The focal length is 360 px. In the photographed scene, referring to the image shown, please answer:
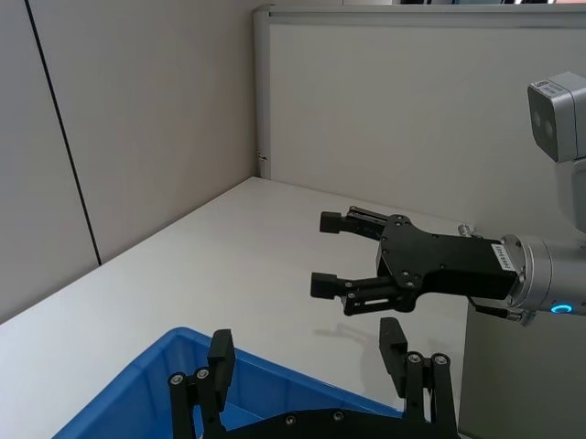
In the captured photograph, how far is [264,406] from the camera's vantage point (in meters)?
0.312

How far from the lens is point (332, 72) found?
0.689 metres

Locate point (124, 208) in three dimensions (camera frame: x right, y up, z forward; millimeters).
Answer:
(-261, 9, 551)

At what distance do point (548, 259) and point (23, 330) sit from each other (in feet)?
1.693

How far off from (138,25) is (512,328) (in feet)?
2.748

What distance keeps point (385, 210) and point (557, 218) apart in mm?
293

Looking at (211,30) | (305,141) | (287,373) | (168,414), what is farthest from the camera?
(305,141)

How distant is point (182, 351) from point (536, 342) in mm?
692

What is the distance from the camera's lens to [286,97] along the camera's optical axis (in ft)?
2.463

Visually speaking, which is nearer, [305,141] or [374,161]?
[374,161]

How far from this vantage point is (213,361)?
0.164 m

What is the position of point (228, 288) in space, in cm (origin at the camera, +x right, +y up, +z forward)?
(-9.0, -10.0, 49.3)

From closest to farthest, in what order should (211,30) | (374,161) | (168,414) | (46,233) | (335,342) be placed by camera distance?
(168,414) → (335,342) → (46,233) → (211,30) → (374,161)

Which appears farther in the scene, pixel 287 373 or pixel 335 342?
pixel 335 342

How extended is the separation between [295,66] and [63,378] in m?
0.629

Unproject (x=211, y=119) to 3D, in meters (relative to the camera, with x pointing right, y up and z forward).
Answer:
(-0.159, 0.184, 0.693)

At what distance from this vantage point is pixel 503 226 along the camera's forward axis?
66.0 cm

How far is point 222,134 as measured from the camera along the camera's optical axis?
2.400ft

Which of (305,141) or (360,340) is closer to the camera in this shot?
(360,340)

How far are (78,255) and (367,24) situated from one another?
0.594m

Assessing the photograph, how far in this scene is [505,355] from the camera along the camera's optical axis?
2.408ft

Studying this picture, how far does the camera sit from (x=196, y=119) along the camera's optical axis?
65.3 cm

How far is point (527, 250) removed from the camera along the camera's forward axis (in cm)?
24.5
